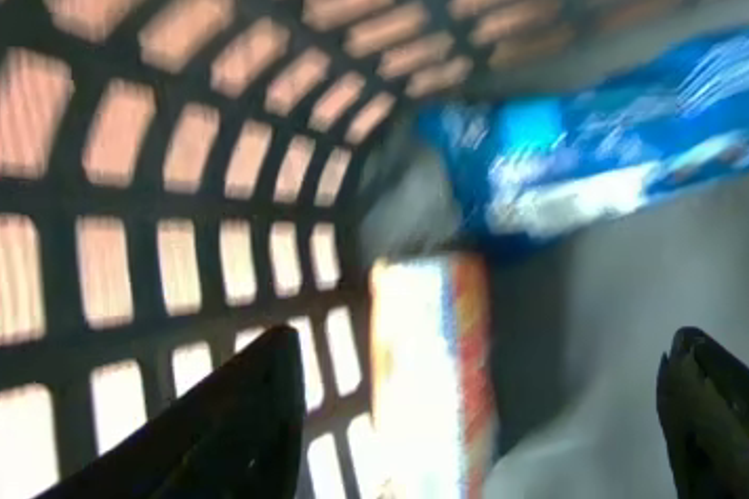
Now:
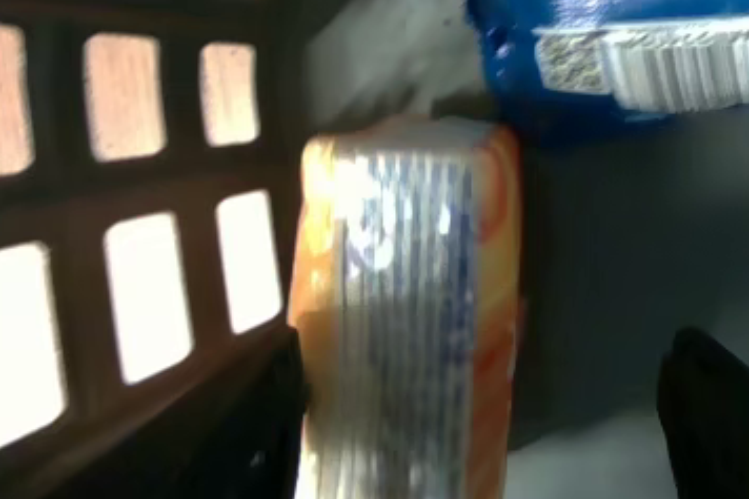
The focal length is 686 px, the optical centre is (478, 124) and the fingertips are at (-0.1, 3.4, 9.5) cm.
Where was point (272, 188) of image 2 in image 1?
[349, 303]
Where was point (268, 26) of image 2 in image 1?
[339, 213]
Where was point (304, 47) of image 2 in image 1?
[358, 224]
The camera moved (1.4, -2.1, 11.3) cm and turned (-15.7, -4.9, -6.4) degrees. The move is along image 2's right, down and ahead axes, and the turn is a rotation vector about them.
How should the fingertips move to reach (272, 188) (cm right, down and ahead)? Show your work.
Same point in image 1: (349, 303)
Lens distortion: small
Corrected for the turn = (349, 303) rotated by (15.7, 4.9, 6.4) degrees = (404, 99)
Disparity in x = 404 − 272 = 132 px
Pixels from centre = 404 − 478 = -74 px
Depth = (focal length × move right − pixels from centre × move ahead) ÷ disparity = (686 × 1.4 − (-74) × 11.3) ÷ 132 = (960.4 − (-836.2)) ÷ 132 = 1796.6 ÷ 132 = 13.6 cm
Right of the camera = (x − centre x) × depth ÷ focal length = (272 − 478) × 13.6 ÷ 686 = -4.1 cm
Down from the camera = (y − centre y) × depth ÷ focal length = (188 − 124) × 13.6 ÷ 686 = 1.3 cm
Offset = (right, down, depth) − fingertips = (-4.1, 1.3, 13.6) − (-0.1, 3.4, 9.5) = (-4.0, -2.1, 4.1) cm
Between the fingers? no
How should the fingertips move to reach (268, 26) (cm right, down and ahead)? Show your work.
Same point in image 1: (339, 213)
Lens distortion: small
Corrected for the turn = (339, 213) rotated by (15.7, 4.9, 6.4) degrees = (400, 11)
Disparity in x = 400 − 268 = 132 px
Pixels from centre = 400 − 478 = -78 px
Depth = (focal length × move right − pixels from centre × move ahead) ÷ disparity = (686 × 1.4 − (-78) × 11.3) ÷ 132 = (960.4 − (-881.4)) ÷ 132 = 1841.8 ÷ 132 = 14.0 cm
Right of the camera = (x − centre x) × depth ÷ focal length = (268 − 478) × 14.0 ÷ 686 = -4.3 cm
Down from the camera = (y − centre y) × depth ÷ focal length = (26 − 124) × 14.0 ÷ 686 = -2.0 cm
Offset = (right, down, depth) − fingertips = (-4.3, -2.0, 14.0) − (-0.1, 3.4, 9.5) = (-4.2, -5.4, 4.5) cm
Between the fingers? no
